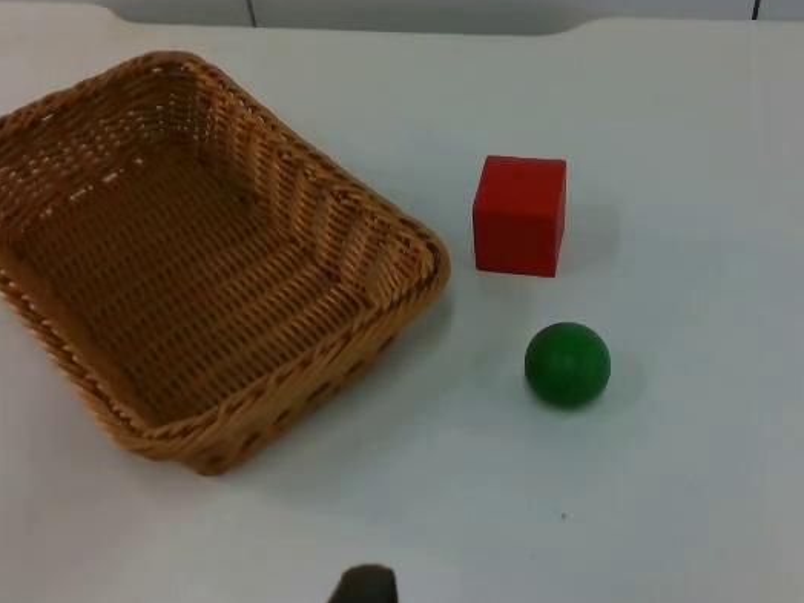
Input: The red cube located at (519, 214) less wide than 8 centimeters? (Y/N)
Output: Y.
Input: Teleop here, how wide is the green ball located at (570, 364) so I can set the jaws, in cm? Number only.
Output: 4.2
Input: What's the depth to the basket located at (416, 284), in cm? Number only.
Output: 46.2
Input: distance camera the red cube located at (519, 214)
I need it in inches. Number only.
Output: 20.0
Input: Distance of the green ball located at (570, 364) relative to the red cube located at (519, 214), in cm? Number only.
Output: 10.0
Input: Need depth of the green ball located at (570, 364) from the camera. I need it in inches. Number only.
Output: 17.9
